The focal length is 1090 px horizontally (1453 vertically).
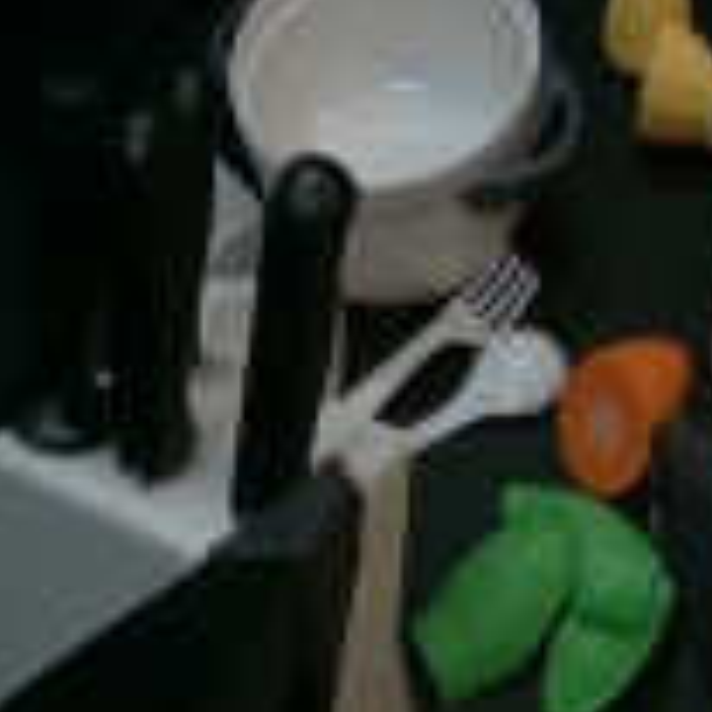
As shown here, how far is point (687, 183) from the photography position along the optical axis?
1.457ft

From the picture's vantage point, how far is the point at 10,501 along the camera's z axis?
0.771ft

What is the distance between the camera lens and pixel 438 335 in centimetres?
41.5

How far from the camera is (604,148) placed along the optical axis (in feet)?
1.51

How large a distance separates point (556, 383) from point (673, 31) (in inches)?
5.20

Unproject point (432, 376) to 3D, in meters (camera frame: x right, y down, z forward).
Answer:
(0.030, 0.006, 0.413)

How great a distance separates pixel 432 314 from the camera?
426mm

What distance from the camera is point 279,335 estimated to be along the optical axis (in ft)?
0.65

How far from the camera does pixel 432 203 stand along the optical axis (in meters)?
0.39

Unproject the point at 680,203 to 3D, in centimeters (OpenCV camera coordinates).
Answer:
(13.6, -4.8, 44.0)

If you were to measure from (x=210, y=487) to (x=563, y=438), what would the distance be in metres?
0.19

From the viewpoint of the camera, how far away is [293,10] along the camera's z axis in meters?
0.45

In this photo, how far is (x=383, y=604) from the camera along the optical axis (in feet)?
0.86

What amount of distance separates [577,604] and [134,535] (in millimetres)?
172

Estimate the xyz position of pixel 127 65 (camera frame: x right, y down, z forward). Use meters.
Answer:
(-0.107, -0.104, 0.529)
